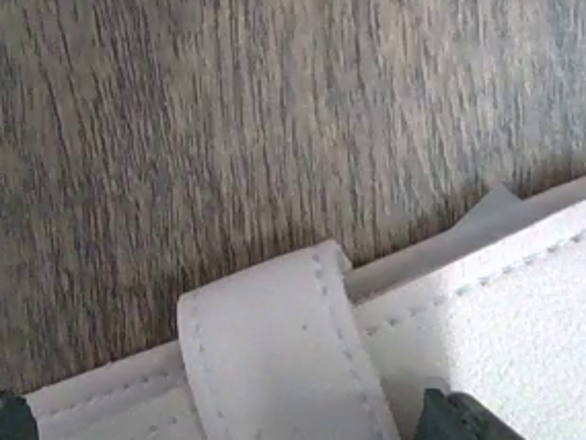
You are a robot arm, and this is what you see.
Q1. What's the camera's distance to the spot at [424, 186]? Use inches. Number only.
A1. 4.3

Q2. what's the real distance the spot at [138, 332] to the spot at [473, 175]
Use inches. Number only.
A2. 2.0

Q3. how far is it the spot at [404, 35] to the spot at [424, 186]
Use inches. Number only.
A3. 0.8

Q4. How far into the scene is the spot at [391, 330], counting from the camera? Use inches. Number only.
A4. 4.2

